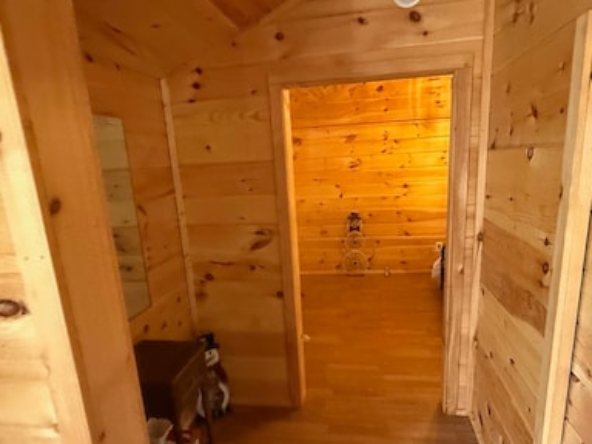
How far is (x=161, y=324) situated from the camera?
7.08 ft

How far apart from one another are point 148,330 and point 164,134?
1002 mm

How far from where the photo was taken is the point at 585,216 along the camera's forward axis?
3.61 ft

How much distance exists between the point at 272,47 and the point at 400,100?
3.00m

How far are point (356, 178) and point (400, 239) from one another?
91 cm

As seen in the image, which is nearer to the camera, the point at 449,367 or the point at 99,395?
the point at 99,395

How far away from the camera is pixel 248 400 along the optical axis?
2.55 m

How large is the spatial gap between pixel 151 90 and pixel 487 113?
1.61 metres

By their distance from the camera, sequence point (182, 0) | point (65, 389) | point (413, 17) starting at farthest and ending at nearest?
point (413, 17)
point (182, 0)
point (65, 389)

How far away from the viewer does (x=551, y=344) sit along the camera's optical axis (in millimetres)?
1197

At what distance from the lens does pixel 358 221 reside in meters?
5.22

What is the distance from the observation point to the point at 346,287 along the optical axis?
4.78 meters

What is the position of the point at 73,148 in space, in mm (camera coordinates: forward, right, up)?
(719, -357, 114)

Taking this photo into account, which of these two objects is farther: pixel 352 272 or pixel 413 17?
pixel 352 272

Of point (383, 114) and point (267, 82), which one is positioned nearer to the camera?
point (267, 82)

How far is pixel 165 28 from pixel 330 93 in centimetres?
331

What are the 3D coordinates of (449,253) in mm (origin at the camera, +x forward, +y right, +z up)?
(2184, 794, -170)

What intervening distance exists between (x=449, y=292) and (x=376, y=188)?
3.04m

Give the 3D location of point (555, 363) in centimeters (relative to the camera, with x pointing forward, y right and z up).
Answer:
(118, 75, -41)

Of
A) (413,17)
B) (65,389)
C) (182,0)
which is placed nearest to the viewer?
(65,389)

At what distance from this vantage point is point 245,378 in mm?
2527

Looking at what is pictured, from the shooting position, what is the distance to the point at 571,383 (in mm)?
1171

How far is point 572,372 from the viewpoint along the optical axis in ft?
3.82
